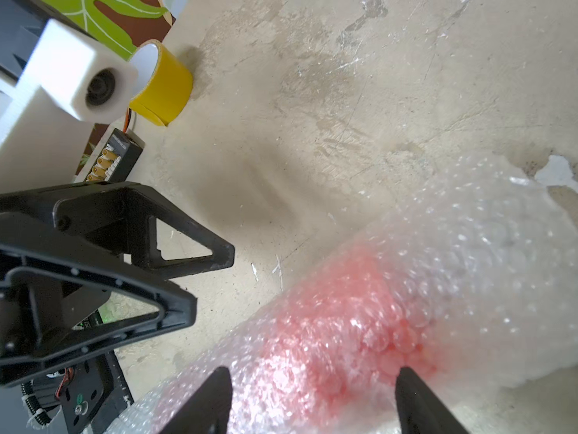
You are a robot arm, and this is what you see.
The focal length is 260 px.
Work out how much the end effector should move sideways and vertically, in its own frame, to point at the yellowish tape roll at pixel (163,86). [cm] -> Shift 19.3cm left and 9.4cm up.
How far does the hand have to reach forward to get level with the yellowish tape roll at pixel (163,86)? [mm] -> 316mm.
